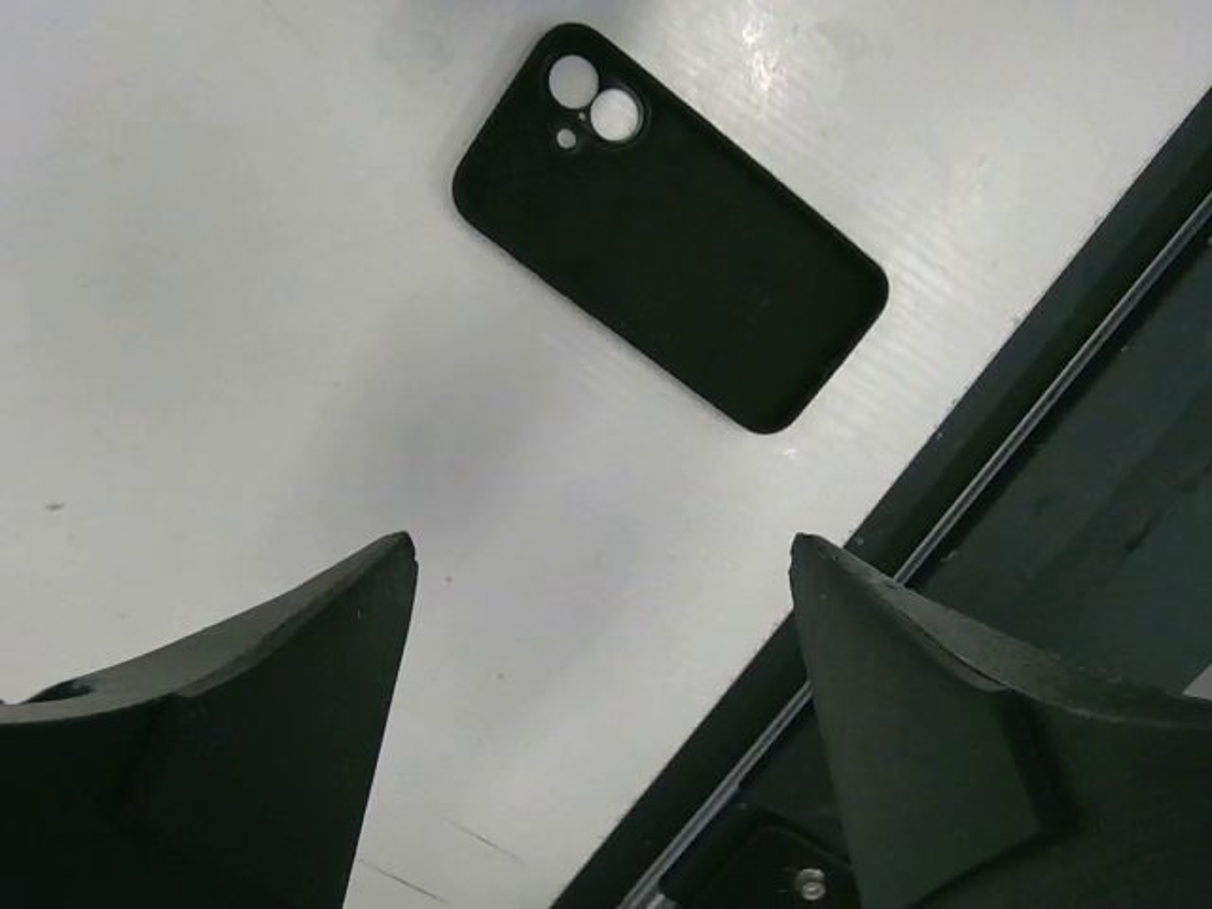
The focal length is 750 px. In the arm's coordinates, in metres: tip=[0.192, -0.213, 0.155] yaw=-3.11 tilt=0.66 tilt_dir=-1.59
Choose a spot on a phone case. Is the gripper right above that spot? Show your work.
Phone case: at (663, 228)
Spot straight below the gripper: (592, 428)
Gap right in the image ≈ 0.025 m
Gap up in the image ≈ 0.073 m
Image right, in the arm's axes = (cos(yaw), sin(yaw)) = (cos(-3.11), sin(-3.11)) = (-1.000, -0.032)
Image up, in the arm's axes = (-sin(yaw), cos(yaw)) = (0.032, -1.000)
Move = gap right × image right + gap up × image up = 0.025 × (-1.000, -0.032) + 0.073 × (0.032, -1.000) = (-0.023, -0.074) m
New position = tip + move = (0.192, -0.213) + (-0.023, -0.074) = (0.169, -0.287) m
Distance to move = √((-0.023)² + (-0.074)²) = 0.077 m
Lined up (within 0.02 m)? 0.077 ≥ 0.02, so no
